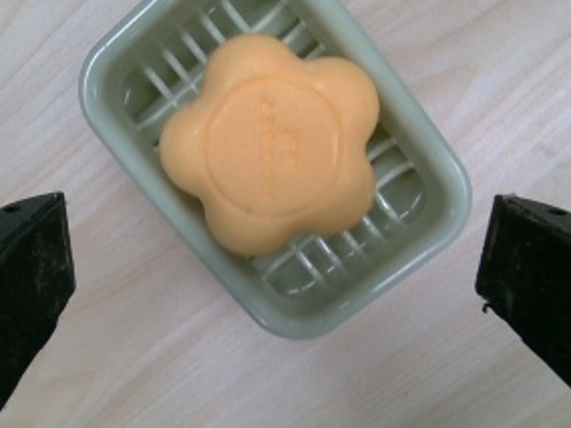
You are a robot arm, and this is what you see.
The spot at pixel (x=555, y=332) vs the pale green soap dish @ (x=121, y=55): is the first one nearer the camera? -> Yep
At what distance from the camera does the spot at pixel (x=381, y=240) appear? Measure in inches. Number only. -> 6
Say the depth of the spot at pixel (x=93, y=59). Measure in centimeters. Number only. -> 13
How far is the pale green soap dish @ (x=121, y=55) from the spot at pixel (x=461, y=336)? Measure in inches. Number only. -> 7
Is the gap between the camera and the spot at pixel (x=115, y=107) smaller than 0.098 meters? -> Nope
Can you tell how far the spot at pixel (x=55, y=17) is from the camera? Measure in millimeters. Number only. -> 160
